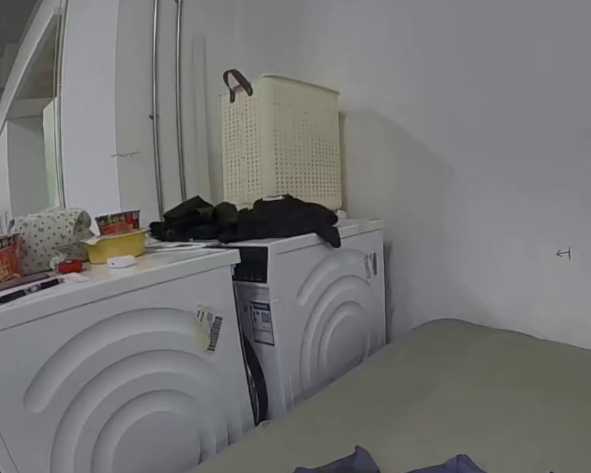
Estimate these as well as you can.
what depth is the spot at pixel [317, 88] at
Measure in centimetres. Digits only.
134.2
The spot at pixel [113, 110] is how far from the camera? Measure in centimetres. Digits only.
147.9
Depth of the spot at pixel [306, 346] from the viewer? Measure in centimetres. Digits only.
100.0
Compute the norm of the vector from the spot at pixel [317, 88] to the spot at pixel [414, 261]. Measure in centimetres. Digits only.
71.4
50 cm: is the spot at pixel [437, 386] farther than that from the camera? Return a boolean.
True
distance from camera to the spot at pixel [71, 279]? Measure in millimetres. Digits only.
645
